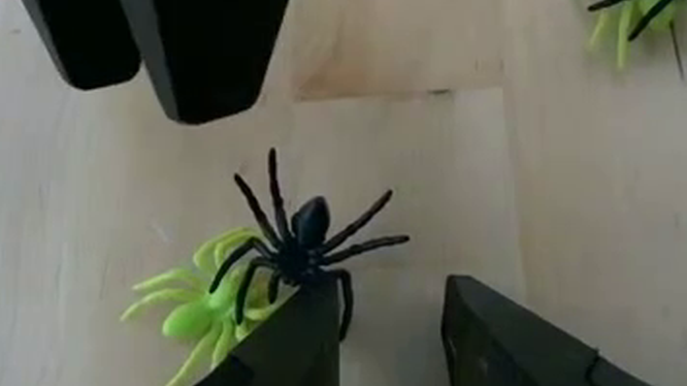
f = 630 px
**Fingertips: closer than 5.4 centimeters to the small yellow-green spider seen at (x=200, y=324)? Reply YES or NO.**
YES

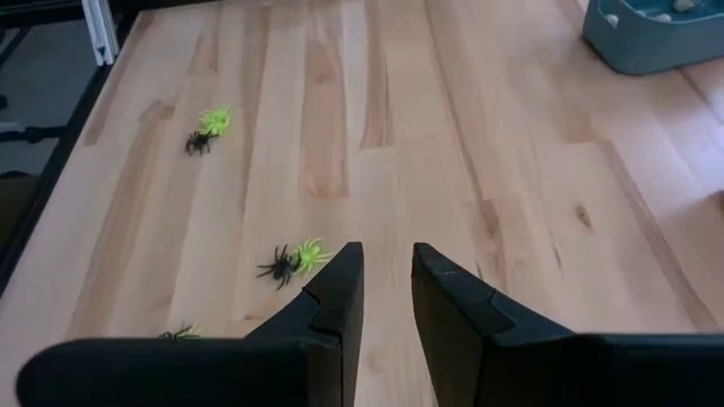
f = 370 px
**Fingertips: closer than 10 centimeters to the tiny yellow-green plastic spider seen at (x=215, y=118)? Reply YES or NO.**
NO

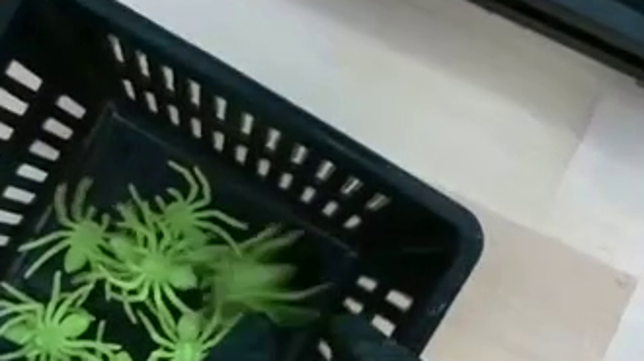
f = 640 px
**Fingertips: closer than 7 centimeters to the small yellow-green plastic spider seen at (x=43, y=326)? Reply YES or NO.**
NO

